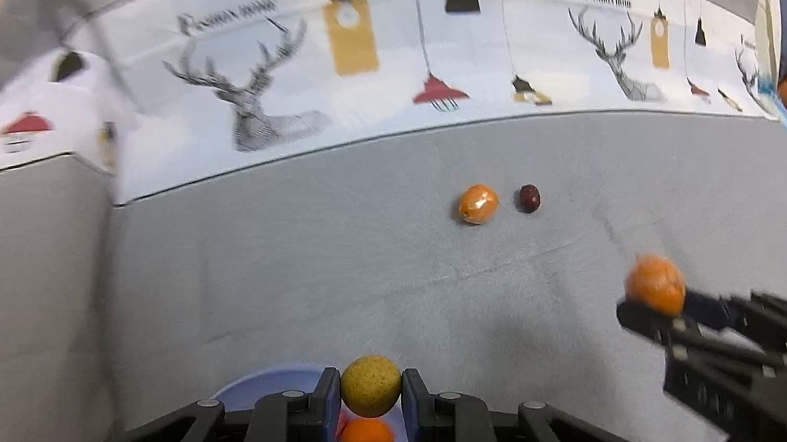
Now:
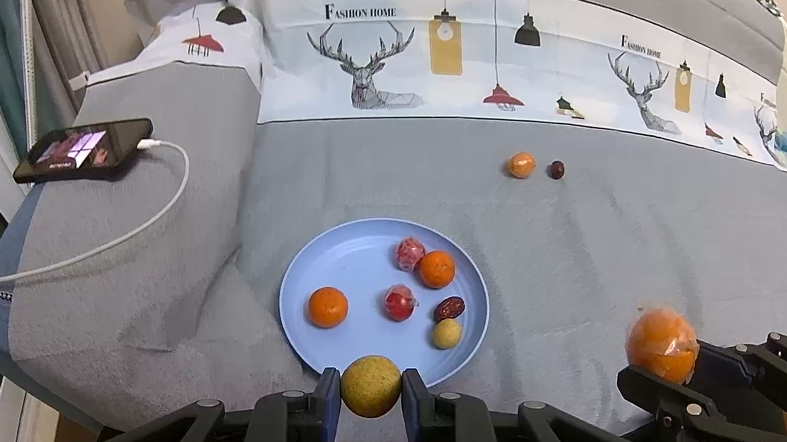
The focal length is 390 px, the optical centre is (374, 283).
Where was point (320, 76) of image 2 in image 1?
[192, 113]
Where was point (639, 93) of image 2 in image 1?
[611, 54]
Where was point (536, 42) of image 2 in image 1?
[475, 8]
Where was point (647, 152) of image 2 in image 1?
[635, 136]
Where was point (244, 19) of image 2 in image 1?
[83, 65]
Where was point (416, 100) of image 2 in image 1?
[321, 121]
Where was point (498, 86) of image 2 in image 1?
[431, 77]
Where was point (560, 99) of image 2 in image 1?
[515, 80]
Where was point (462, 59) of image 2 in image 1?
[377, 49]
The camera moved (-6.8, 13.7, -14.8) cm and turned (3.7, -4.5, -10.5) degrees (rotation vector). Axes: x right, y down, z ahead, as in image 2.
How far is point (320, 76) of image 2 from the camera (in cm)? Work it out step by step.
In image 1: (192, 113)
Lens distortion: too large to triangulate
Estimated depth ≈ 62.7 cm
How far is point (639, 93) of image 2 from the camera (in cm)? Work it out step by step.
In image 1: (611, 54)
Lens distortion: too large to triangulate
Estimated depth ≈ 63.7 cm
